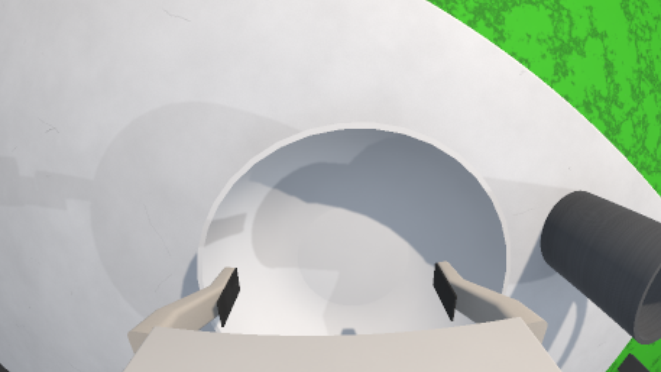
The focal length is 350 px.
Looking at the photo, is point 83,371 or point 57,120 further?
point 83,371

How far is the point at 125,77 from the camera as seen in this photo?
0.201 m

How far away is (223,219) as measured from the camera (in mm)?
182

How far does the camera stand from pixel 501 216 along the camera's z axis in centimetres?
16.9

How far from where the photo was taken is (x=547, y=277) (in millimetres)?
229

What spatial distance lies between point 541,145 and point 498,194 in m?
0.047

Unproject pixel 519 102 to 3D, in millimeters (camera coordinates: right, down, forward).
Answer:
(125, -55, 201)

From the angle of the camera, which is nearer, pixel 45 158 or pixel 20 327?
pixel 45 158

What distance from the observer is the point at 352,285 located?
0.226 metres

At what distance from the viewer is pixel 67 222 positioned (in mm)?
225

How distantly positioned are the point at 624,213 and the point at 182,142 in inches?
11.18

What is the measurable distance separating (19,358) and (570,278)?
1.887 feet

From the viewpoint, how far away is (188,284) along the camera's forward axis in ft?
0.766

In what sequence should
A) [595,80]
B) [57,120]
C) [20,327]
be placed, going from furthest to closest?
[595,80] → [20,327] → [57,120]

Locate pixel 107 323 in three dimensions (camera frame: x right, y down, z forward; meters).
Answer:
(-0.196, 0.122, 0.246)

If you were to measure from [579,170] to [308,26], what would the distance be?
0.215 meters

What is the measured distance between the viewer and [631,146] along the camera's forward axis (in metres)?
0.795
